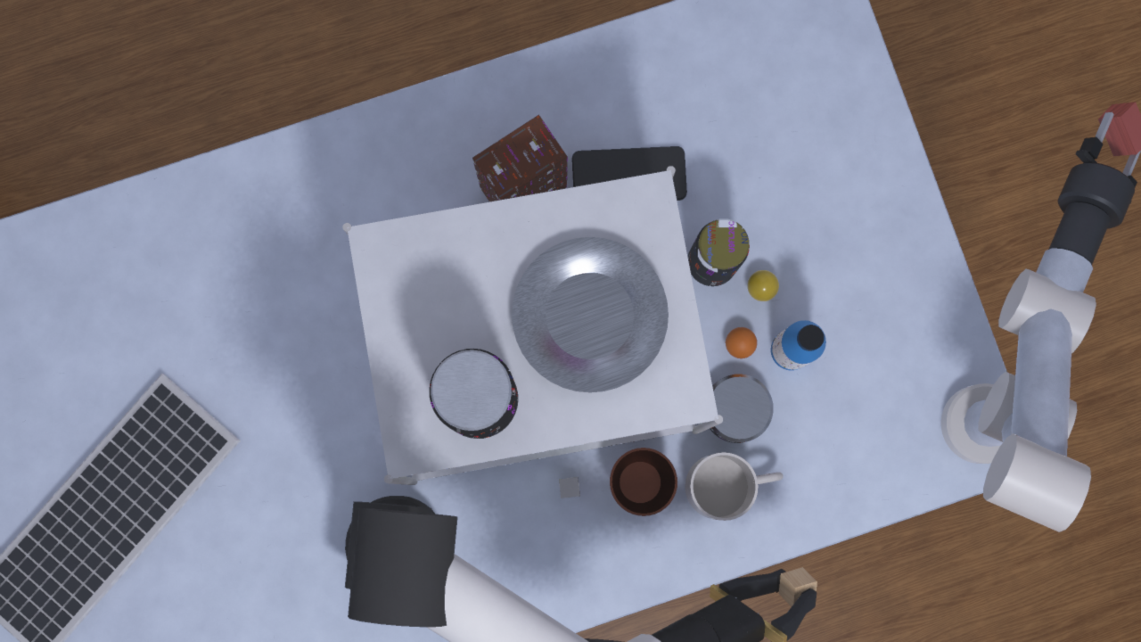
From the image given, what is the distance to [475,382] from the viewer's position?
4.722 feet

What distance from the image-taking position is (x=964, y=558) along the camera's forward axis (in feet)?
9.074

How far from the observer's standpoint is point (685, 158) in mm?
1884

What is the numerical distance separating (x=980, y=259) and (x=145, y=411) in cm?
167.5

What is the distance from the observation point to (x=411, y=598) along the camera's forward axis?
4.344 feet

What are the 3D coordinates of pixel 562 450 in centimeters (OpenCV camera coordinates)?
(-0.9, 16.2, 183.1)

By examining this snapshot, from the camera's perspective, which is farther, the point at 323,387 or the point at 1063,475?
the point at 323,387

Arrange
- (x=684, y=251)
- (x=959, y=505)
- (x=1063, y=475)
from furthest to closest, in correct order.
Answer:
1. (x=959, y=505)
2. (x=684, y=251)
3. (x=1063, y=475)

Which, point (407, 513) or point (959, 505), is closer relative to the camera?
point (407, 513)

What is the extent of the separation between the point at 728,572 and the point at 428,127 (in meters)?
0.683

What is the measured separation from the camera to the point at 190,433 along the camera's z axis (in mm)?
1828

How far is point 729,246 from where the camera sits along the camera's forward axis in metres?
1.733

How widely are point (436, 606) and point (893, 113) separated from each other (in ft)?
3.090

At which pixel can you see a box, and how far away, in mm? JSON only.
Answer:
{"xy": [522, 163], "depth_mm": 1712}

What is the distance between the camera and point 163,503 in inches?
71.56

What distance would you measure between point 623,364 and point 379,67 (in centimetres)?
147.1

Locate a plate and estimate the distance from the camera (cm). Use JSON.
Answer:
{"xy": [590, 315], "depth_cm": 158.6}

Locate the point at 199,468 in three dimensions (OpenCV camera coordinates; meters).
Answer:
(-0.461, 0.183, 1.823)

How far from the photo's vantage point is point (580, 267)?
158.9 cm
